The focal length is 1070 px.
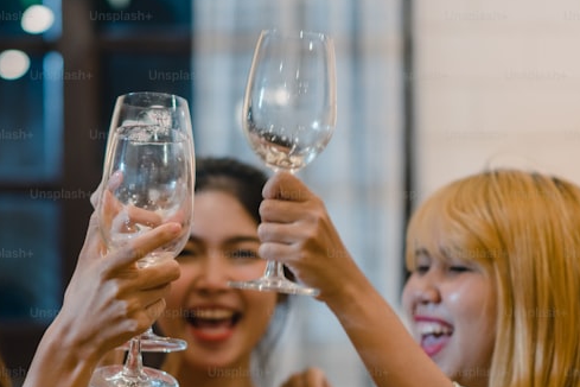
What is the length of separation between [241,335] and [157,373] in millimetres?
581

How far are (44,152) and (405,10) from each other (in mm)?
1142

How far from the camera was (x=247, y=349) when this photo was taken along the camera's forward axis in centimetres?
166

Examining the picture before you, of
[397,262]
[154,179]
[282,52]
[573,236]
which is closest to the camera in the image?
[154,179]

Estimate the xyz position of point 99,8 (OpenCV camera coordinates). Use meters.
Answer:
(-0.55, -0.53, 3.12)

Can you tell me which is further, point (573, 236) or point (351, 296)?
point (573, 236)

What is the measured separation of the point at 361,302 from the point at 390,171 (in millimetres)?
1998

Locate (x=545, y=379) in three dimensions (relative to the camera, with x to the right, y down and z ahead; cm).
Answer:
(31, 23, 136)

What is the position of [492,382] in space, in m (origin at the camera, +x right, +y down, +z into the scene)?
(0.26, 0.24, 1.39)

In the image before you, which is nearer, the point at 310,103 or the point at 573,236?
the point at 310,103

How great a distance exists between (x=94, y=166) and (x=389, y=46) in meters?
0.91

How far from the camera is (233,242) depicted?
167 cm

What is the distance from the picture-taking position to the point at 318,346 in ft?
9.81

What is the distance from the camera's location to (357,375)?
2.99 m

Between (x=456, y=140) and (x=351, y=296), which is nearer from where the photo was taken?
(x=351, y=296)

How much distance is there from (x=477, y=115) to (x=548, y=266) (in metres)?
1.87

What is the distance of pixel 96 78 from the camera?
10.2ft

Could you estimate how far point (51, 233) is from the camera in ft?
10.4

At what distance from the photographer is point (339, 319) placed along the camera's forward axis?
1103 millimetres

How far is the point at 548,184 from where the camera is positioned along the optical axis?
4.81ft

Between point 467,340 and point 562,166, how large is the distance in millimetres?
1903

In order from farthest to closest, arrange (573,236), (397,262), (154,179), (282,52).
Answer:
(397,262)
(573,236)
(282,52)
(154,179)

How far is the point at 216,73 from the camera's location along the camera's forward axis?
304 centimetres
